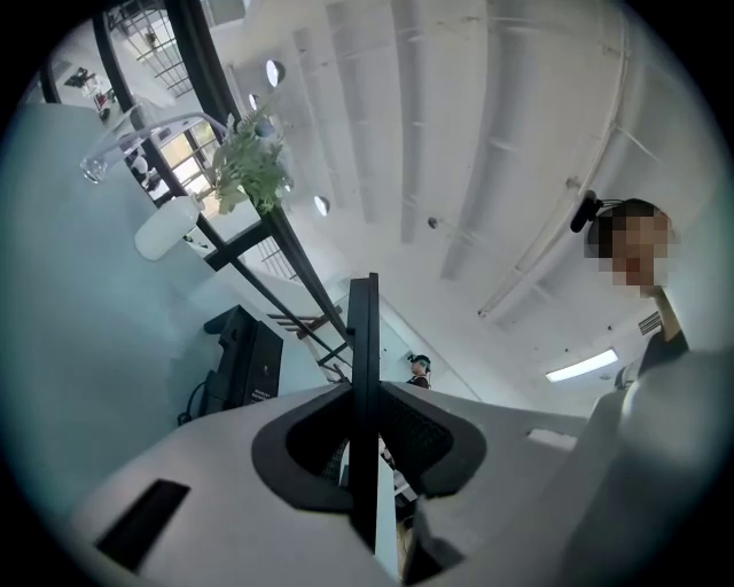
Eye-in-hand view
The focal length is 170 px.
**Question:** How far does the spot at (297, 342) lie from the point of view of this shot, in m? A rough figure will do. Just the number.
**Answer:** 0.86

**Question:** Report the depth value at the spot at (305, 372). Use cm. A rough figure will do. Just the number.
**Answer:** 71

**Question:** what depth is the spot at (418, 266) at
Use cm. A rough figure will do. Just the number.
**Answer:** 414

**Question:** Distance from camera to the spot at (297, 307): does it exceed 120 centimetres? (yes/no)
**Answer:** Yes.

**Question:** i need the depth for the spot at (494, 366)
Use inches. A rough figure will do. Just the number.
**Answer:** 107

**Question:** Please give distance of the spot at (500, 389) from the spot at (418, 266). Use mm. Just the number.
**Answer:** 3190

